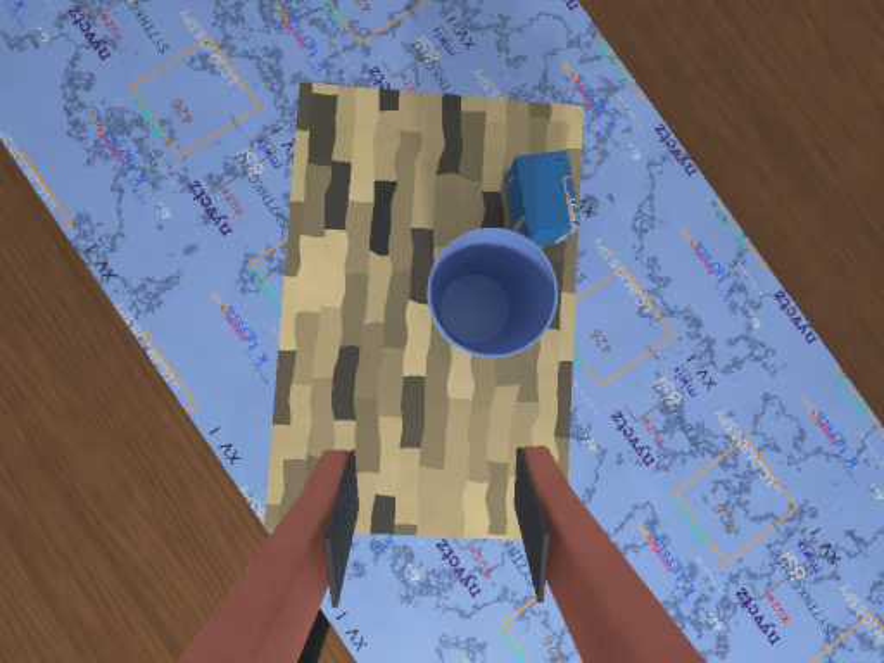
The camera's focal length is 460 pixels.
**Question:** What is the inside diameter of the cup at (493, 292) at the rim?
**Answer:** 8.4 centimetres

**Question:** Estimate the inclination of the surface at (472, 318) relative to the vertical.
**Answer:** 90 deg

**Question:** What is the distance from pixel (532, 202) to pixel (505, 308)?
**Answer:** 9.4 centimetres

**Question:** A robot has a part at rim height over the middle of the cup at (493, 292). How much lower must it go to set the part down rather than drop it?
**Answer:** 10.2 centimetres

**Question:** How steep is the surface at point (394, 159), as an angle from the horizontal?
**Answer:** 0 deg

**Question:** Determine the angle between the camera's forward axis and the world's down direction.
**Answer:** 4 deg

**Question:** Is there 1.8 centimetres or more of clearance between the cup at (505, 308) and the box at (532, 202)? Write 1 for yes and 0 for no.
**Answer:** 1

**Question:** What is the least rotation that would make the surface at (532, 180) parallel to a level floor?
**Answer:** 0 deg

